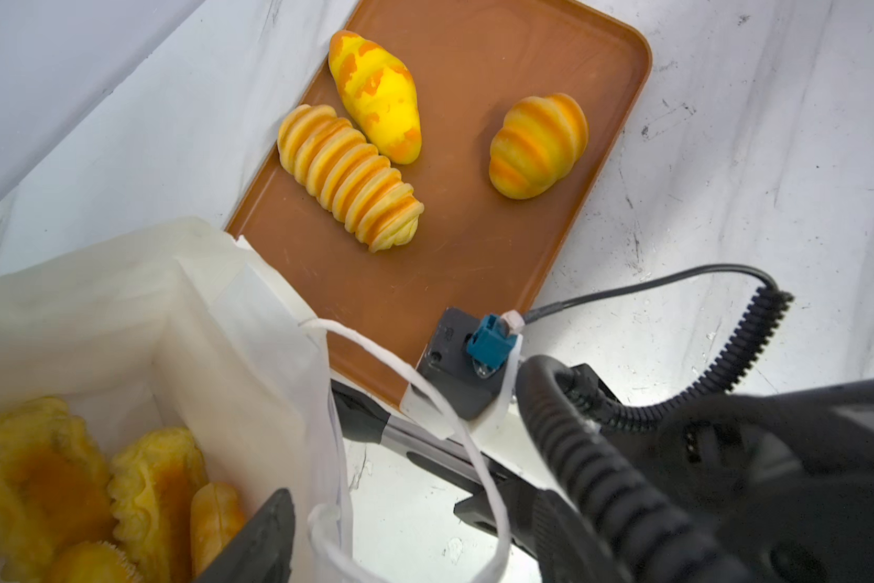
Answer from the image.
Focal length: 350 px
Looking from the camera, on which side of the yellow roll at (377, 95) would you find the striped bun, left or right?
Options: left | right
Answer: right
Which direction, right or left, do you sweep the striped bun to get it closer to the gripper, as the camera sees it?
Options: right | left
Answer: left
